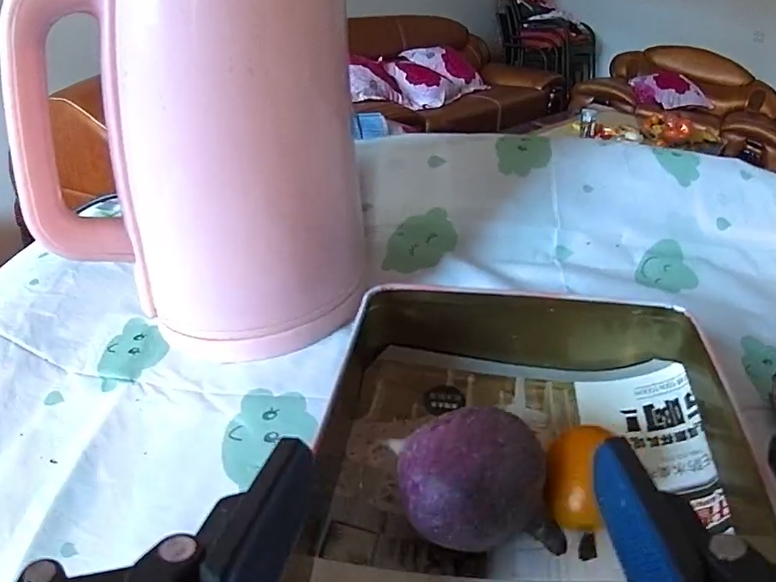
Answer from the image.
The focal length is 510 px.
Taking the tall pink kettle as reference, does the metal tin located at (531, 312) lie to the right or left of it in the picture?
right

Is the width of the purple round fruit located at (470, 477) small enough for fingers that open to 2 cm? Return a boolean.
false

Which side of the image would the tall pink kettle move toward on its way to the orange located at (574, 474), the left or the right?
right

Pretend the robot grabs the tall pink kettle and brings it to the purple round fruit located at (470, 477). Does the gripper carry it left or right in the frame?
right

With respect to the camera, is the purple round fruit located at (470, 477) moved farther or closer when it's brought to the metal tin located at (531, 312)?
farther

